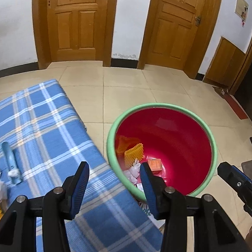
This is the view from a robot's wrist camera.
Operator: Estimate depth: the red basin near (209,152). A rough figure will do.
Robot: 26 centimeters
Operator: Work out whether the surface at (128,167) or the desk near (48,122) is the more distant one.
Robot: the surface at (128,167)
Operator: Could you check if the light blue tube near (10,162) is closer to the camera than 8 centimeters?
Robot: nope
Operator: Of the orange box near (155,164) and the surface at (73,43), which has the smaller depth?
Robot: the orange box near (155,164)
Operator: the depth at the surface at (167,29)? A rough figure will do.
Robot: 141 centimeters
Operator: How distant is the orange box near (155,164) from the desk near (48,122)? A rough figure will do.
Robot: 36 centimeters
Operator: How much distance separates the camera from the surface at (84,79)? A rough figure will do.
Robot: 133 centimeters
